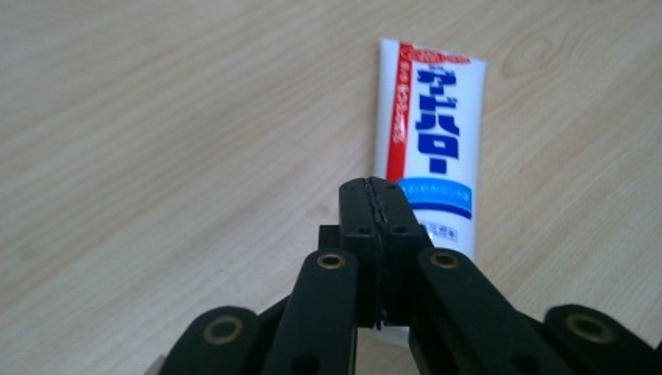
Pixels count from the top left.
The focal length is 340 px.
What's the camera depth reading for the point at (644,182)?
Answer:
0.171 meters
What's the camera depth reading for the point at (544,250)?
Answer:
0.154 meters
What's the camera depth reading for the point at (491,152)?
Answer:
0.173 meters
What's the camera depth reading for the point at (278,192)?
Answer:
0.159 meters
